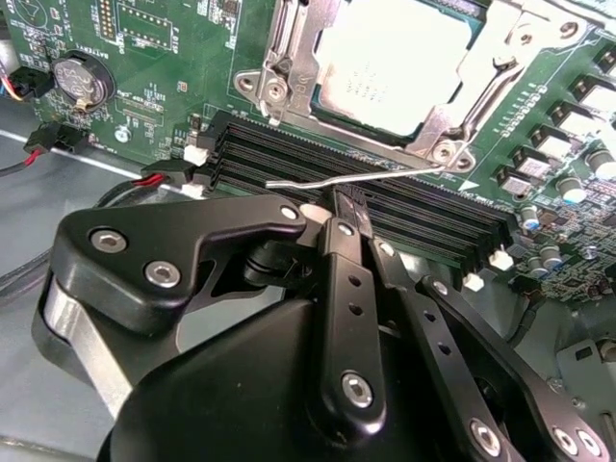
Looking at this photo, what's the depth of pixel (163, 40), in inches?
Pixel (163, 40) sits about 5.6 in away.
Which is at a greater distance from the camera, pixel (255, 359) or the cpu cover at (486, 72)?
The cpu cover at (486, 72) is deeper.
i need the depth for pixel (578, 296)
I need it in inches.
8.2 in from the camera.
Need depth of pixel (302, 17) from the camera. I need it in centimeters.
I'd estimate 12.1 cm.
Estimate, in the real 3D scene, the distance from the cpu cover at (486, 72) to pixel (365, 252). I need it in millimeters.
approx 71 mm
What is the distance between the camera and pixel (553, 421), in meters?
I'd estimate 0.081 m.
